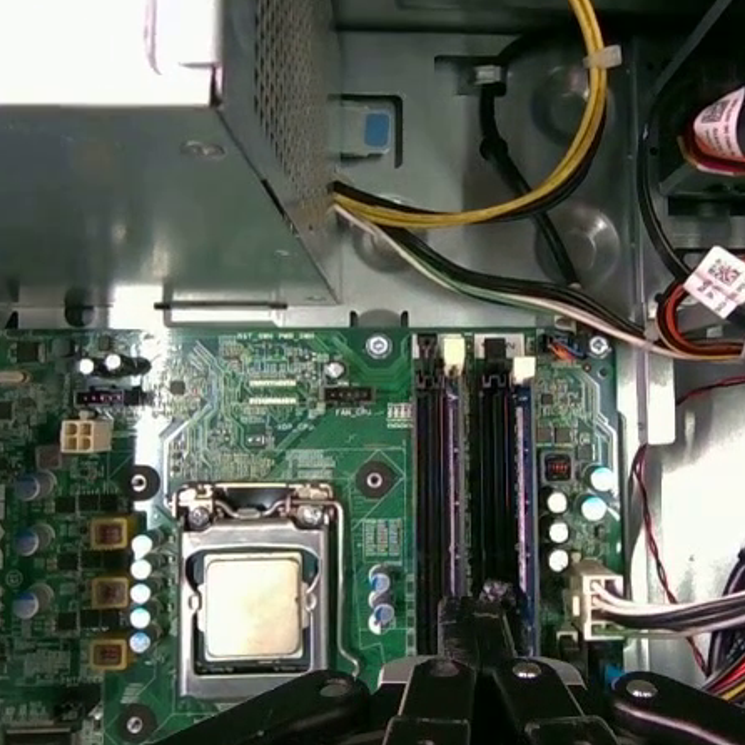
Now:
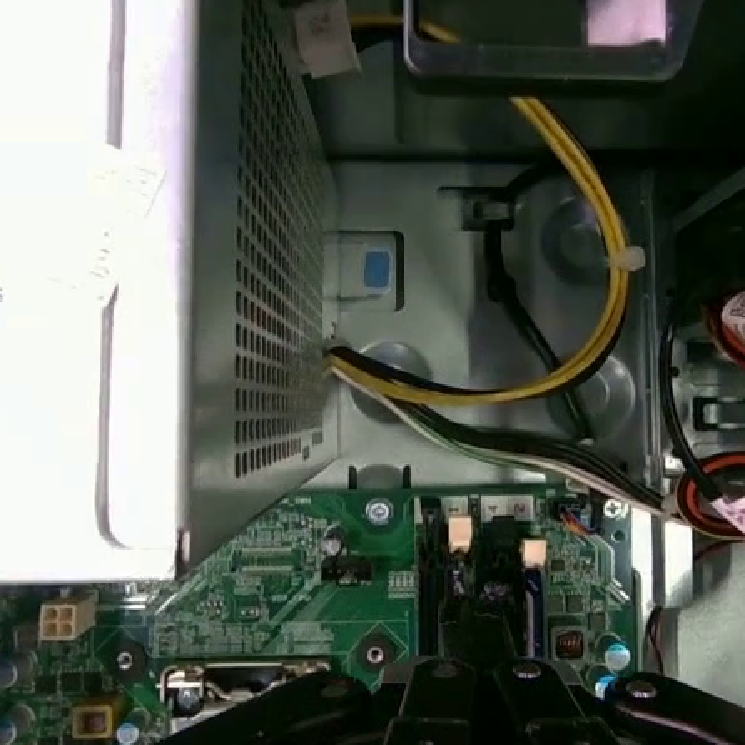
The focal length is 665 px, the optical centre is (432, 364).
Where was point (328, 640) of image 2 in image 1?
[329, 466]
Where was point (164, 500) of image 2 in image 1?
[200, 36]
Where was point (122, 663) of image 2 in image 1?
[136, 486]
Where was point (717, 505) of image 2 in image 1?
[689, 283]
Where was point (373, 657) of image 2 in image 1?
[372, 482]
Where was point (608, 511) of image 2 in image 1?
[594, 348]
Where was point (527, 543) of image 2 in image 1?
[517, 361]
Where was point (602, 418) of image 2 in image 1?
[589, 272]
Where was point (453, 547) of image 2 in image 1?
[448, 366]
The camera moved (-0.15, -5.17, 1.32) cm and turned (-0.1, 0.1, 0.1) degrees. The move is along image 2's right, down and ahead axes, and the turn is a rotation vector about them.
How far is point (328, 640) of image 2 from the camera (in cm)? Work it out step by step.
In image 1: (329, 466)
Lens distortion: small
With the camera's turn undone = (329, 466) rotated by (0.1, -0.1, -0.1) degrees = (328, 465)
Disparity in y = 465 - 640 = -175 px
Pixels from centre = 465 - 364 = 101 px
Depth = (focal length · move down - pixels from centre · move ahead) / disparity = (665 · (-5.17) - 101 · 1.32) / (-175) = (-3438.05 - 133.32) / (-175) = -3571.37 / (-175) = 20.4 cm
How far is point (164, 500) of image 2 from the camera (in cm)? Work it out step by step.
In image 1: (200, 36)
Lens distortion: small
With the camera's turn undone = (200, 36) rotated by (0.1, -0.1, -0.1) degrees = (198, 35)
Disparity in y = 35 - 500 = -465 px
Pixels from centre = 35 - 364 = -329 px
Depth = (focal length · move down - pixels from centre · move ahead) / disparity = (665 · (-5.17) - (-329) · 1.32) / (-465) = (-3438.05 - (-434.28)) / (-465) = -3003.77 / (-465) = 6.5 cm
